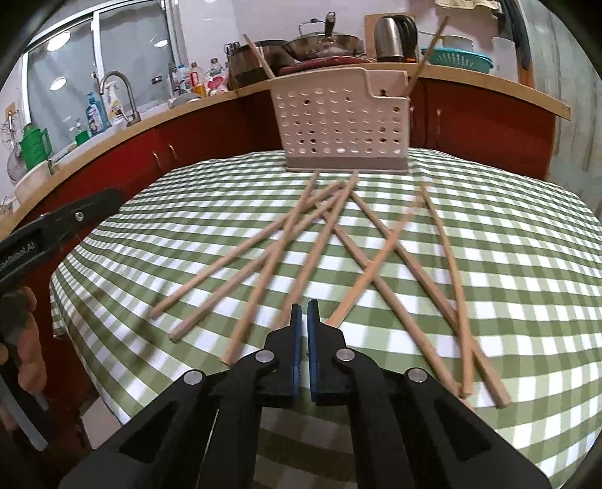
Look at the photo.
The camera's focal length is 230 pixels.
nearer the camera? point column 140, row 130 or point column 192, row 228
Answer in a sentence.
Point column 192, row 228 sits closer.
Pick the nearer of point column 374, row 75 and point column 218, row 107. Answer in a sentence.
Pretty sure it's point column 374, row 75.
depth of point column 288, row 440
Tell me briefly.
About 3.3 inches.
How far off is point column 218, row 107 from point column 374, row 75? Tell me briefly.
Estimated: 28.9 inches.
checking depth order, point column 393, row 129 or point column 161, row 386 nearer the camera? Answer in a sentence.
Point column 161, row 386 is the nearer one.
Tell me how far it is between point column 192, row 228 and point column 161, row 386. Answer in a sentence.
I'd say 7.4 inches.
